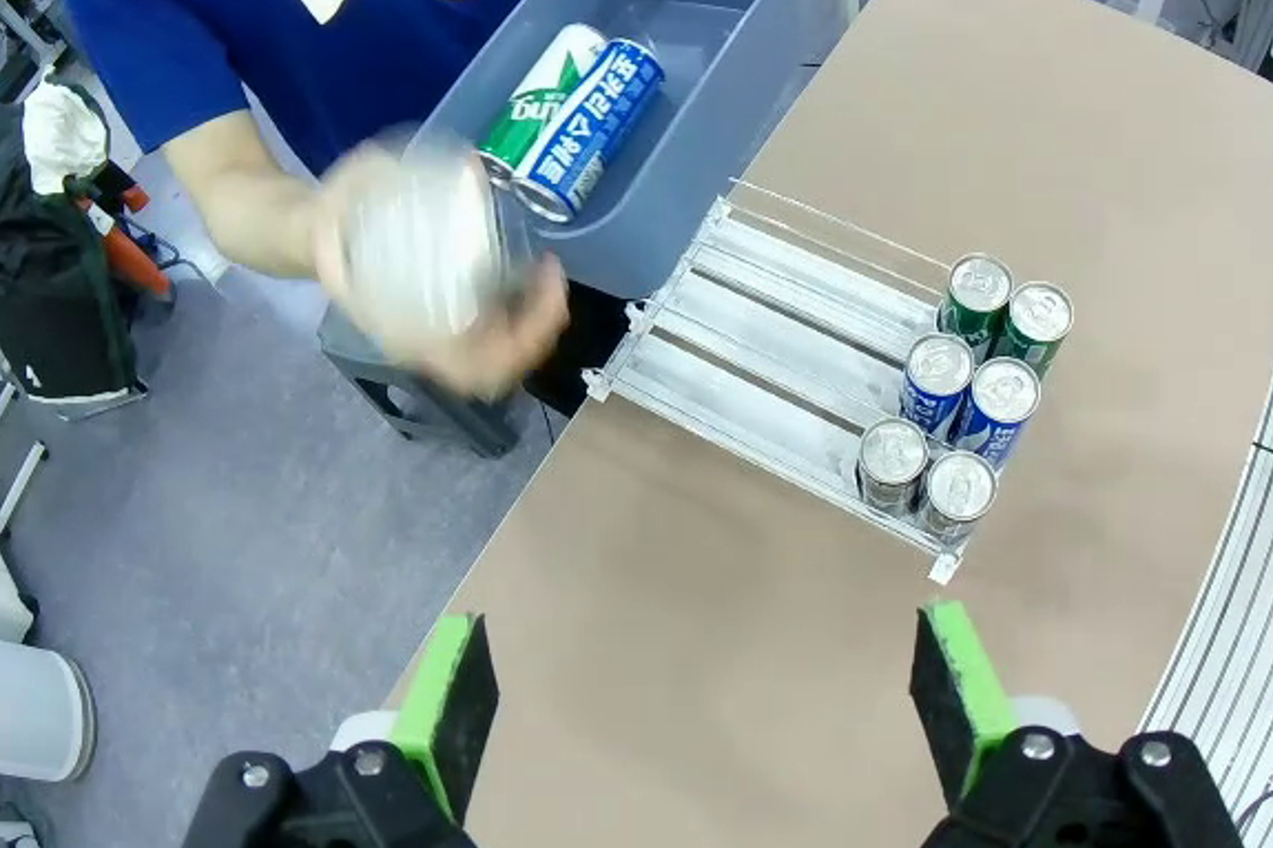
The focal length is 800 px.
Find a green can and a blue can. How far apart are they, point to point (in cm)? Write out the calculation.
Green can: pixel (1039, 308), depth: about 57.9 cm
Blue can: pixel (561, 169), depth: about 52.6 cm
Offset in the image plane: about 36.7 cm
Depth offset = 57.9 - 52.6 = 5.3 cm
Total distance = sqrt(offset in the image plane^2 + depth offset^2) = sqrt(36.7^2 + 5.3^2) = 37.1 cm
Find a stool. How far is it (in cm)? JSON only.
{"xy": [488, 430], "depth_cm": 163.8}
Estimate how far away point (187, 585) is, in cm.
169.2
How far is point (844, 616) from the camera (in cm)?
65.4
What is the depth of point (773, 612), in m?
0.665
